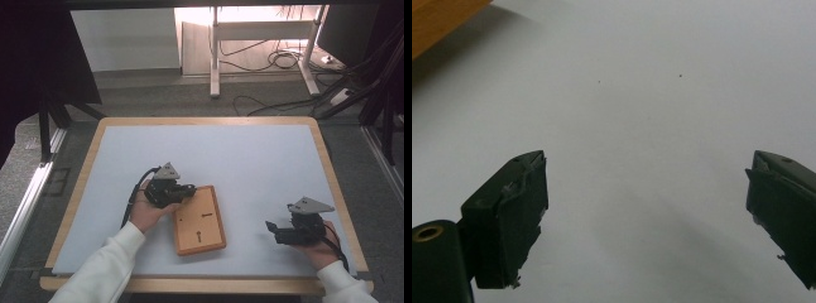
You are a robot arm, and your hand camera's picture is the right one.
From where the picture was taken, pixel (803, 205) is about 6.7 centimetres away.
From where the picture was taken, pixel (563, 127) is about 16.2 centimetres away.
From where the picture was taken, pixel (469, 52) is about 19.7 centimetres away.
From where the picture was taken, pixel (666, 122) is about 16.4 centimetres away.
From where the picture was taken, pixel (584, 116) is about 16.6 centimetres away.
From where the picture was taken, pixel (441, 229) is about 6.3 centimetres away.
